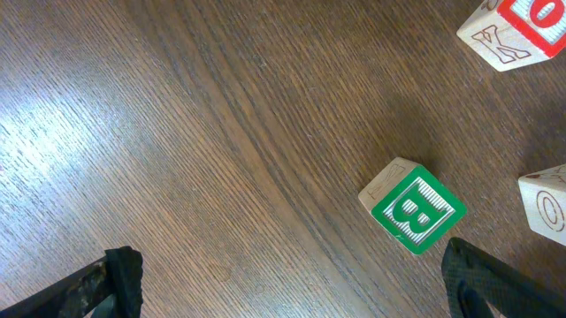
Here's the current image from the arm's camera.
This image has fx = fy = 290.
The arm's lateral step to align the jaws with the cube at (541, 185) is fifteen centimetres to the right.
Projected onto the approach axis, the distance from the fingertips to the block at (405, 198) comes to six centimetres.
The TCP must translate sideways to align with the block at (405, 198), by seven centimetres to the right.
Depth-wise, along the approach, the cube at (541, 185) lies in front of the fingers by eight centimetres.
